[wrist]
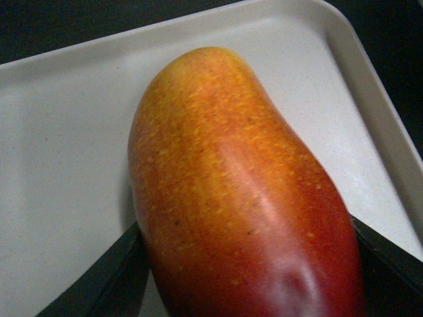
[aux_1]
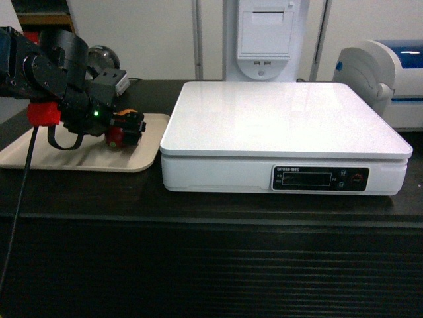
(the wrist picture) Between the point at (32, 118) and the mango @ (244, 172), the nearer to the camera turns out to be the mango @ (244, 172).
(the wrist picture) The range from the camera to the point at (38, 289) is 114 mm.
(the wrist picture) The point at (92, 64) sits 140 mm from the camera.
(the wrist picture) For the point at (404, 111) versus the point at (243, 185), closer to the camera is the point at (243, 185).
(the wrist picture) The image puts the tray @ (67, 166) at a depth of 129 mm.
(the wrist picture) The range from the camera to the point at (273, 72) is 136 mm.
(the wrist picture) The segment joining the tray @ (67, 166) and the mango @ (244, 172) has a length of 102 mm.
